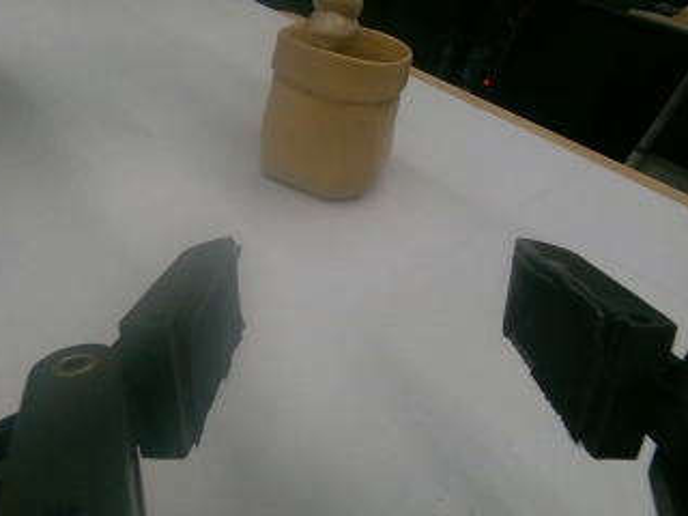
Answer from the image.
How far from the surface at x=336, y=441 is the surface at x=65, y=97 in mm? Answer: 277
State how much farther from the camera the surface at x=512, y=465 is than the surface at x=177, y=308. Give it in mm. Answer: 82
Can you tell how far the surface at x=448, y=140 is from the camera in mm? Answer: 372
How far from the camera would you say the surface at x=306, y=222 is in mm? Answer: 240
